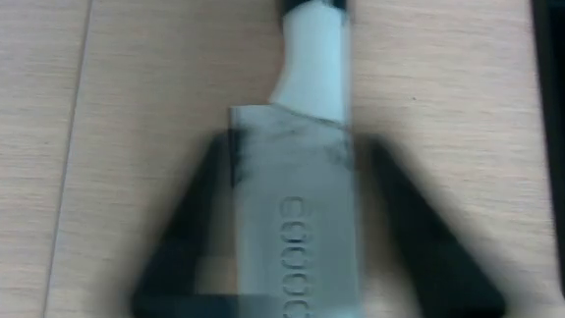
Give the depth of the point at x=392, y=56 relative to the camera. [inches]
about 5.7 inches
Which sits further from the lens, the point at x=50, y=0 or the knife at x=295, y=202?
the point at x=50, y=0
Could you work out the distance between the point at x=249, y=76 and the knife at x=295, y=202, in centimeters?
about 6.1 centimeters
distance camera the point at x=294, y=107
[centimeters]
about 11.9 centimeters
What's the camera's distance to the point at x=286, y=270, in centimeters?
about 11.0 centimeters
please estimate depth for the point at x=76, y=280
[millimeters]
about 121 millimeters
